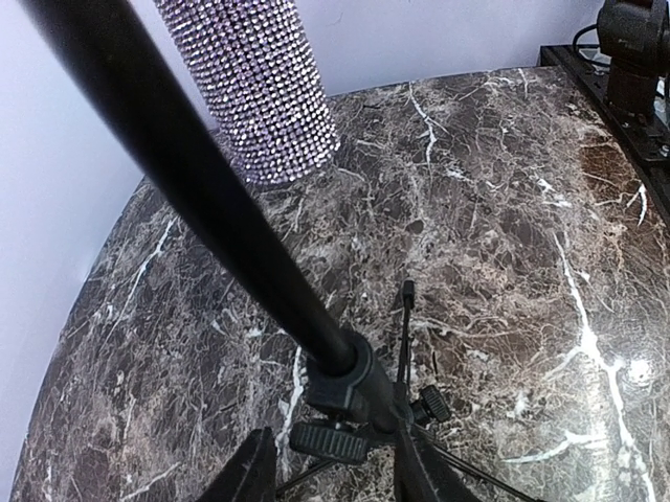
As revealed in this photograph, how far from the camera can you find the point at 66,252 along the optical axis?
44.9cm

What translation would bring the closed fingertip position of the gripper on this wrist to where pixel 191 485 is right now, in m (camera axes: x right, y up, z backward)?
(-0.031, 0.005, 0.032)

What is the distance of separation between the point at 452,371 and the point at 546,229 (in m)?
0.147

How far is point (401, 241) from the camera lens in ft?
1.014

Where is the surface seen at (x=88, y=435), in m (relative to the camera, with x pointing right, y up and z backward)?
(-0.246, -0.190, -0.281)

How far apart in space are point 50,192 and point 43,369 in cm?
26.1

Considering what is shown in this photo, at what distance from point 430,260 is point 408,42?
405 millimetres

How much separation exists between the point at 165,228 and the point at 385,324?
0.327m

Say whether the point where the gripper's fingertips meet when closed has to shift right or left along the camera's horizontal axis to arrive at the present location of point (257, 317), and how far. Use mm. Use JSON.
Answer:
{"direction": "left", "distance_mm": 64}

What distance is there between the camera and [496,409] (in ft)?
0.655

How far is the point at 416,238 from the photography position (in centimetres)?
30.5

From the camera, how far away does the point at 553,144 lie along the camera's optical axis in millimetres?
317

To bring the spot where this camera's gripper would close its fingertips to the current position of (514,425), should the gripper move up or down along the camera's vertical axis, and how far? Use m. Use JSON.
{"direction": "down", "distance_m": 0.056}

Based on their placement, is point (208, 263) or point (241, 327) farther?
point (208, 263)

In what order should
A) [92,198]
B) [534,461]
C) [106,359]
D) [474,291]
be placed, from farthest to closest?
[92,198] > [106,359] > [474,291] > [534,461]

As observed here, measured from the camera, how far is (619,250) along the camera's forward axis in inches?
8.92

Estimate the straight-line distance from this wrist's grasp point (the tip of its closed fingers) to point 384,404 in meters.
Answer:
0.029

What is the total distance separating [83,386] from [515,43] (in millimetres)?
773

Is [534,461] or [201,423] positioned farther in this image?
[201,423]

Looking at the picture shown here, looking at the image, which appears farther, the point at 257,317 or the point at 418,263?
the point at 257,317

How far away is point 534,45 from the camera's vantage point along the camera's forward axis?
45.0 centimetres

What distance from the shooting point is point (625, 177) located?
0.859 feet

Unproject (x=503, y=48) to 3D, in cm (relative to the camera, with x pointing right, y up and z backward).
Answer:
(28.6, 33.0, -46.9)

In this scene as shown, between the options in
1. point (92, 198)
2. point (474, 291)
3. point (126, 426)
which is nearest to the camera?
point (474, 291)

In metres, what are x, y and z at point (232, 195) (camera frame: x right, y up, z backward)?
(-0.013, 0.008, -0.050)

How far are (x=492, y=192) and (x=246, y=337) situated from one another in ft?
0.846

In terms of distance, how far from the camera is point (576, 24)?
40.0cm
